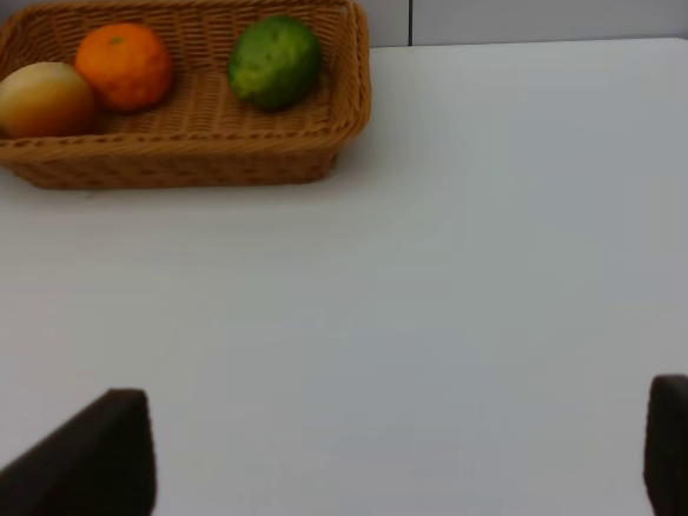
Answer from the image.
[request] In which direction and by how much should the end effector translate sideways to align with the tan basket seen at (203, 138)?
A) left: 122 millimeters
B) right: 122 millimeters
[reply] A) left: 122 millimeters
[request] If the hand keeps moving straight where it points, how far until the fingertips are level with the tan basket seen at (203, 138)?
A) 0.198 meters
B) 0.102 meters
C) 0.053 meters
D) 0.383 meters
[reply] D) 0.383 meters
